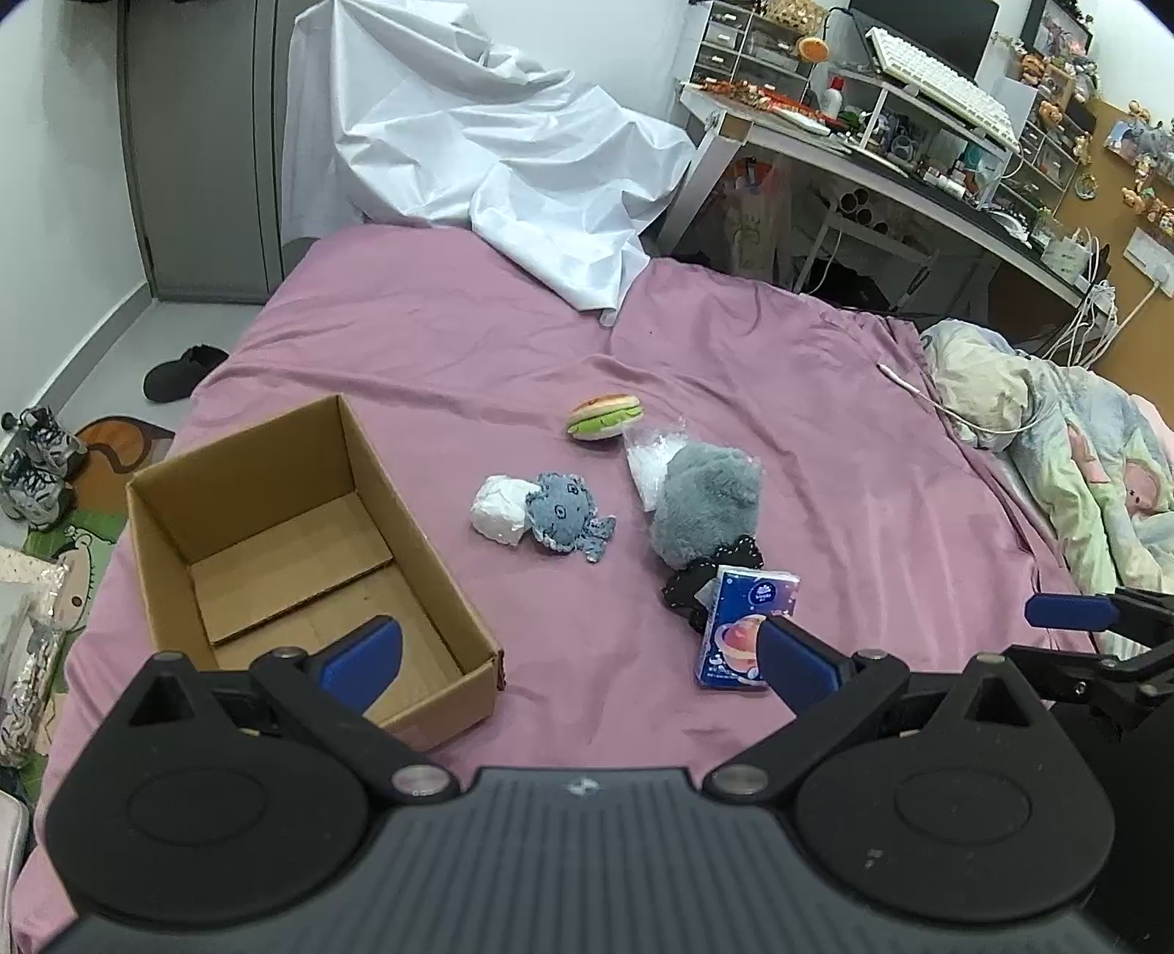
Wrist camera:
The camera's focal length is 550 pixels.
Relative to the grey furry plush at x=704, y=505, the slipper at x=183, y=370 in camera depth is farther.
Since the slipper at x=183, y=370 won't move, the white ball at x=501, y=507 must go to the left in the image to meet it.
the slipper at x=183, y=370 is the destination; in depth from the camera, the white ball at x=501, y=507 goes farther
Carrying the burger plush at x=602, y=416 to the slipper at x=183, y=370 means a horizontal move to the left in the frame.
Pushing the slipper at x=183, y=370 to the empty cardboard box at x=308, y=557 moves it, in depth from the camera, closer
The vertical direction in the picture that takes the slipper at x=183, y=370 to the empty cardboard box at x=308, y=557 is down.
